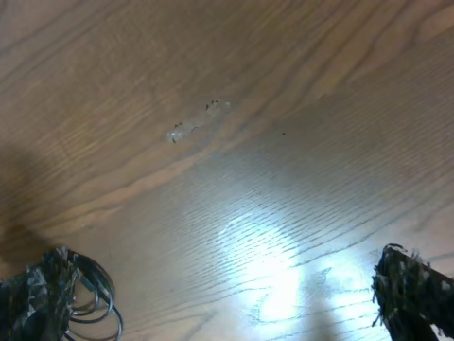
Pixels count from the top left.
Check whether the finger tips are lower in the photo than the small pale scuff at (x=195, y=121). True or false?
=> True.
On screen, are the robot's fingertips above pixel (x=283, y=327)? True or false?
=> True.
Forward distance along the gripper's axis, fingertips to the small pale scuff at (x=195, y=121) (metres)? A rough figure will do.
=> 0.26
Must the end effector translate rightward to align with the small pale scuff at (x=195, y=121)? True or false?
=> False.
